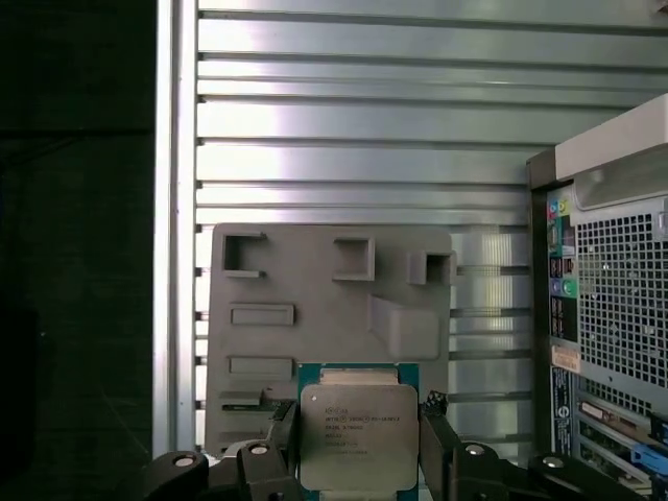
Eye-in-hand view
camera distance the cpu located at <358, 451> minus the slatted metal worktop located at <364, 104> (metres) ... -0.24
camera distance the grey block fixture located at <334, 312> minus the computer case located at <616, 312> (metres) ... 0.08
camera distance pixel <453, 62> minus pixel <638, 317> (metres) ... 0.11
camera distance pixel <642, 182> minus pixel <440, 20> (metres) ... -0.13
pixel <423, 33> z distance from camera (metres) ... 0.39
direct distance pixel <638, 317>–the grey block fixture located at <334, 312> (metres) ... 0.23
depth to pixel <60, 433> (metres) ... 1.15
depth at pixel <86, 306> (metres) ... 1.16
